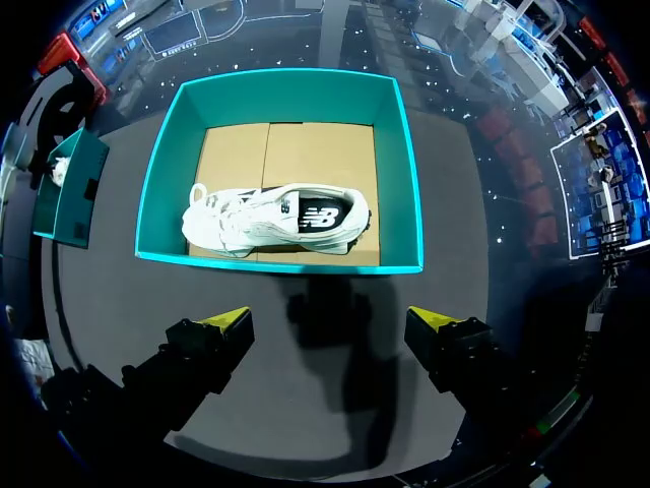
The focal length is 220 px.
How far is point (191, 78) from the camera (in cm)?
40.4
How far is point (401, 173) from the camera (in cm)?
27.6
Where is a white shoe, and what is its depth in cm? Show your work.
Pixel: (274, 219)
Endpoints: (275, 187), (276, 245)
Size in pixels = √((276 − 275)² + (245 − 187)²) = 58 px
Physical size ≈ 7.4 cm
Distance from the camera = focal length × physical size / size in pixels = 220 × 7.4 / 58 = 28.1 cm
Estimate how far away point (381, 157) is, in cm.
35.4
